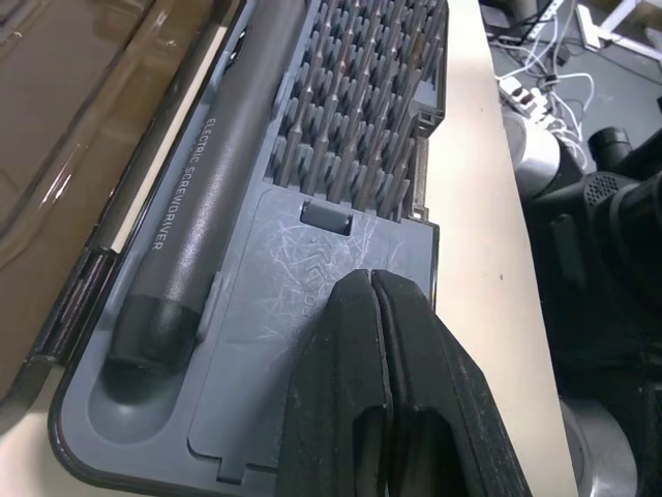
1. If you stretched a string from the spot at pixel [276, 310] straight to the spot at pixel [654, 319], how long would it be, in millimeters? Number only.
214
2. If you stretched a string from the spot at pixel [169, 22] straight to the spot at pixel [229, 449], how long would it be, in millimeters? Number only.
139
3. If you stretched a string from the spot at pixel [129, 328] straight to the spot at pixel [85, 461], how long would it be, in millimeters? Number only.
24
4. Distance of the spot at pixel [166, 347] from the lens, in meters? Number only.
0.078
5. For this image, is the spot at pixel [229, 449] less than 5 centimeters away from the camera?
No.
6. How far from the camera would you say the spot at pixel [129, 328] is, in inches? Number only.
3.1
